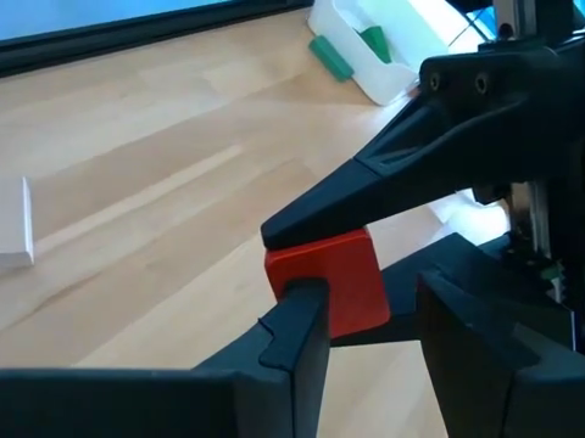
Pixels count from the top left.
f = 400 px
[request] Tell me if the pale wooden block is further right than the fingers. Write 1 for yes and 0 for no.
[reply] 0
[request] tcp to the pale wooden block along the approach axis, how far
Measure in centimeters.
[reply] 14.8 cm
